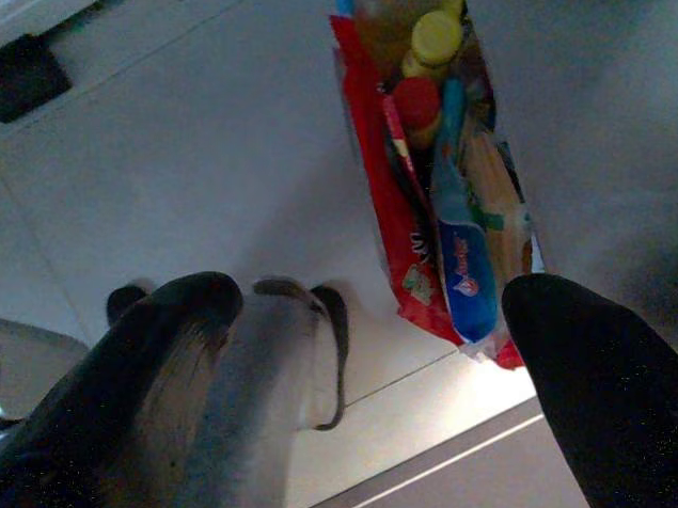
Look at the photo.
### need distance the point at column 369, row 318 to the point at column 562, row 279
Give it in millimeters.
536 millimetres.

### need distance the point at column 572, row 466 to the point at column 185, row 185
Give it in millimeters.
608 millimetres.

### depth of the point at column 127, row 427
Give it in millimeters.
58 millimetres.

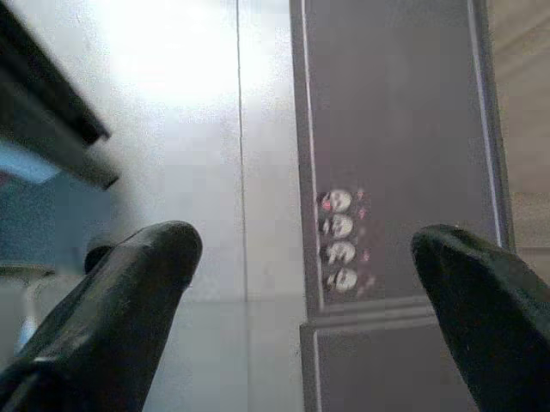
### need distance the point at column 261, row 59 to the point at column 190, row 54
Give it in millimeters.
138 millimetres.

### need distance the point at column 161, row 175 to the point at column 270, row 358
Give it in millimeters.
390 millimetres.

### depth of the point at column 161, row 175
Give it in millimeters.
633 millimetres.

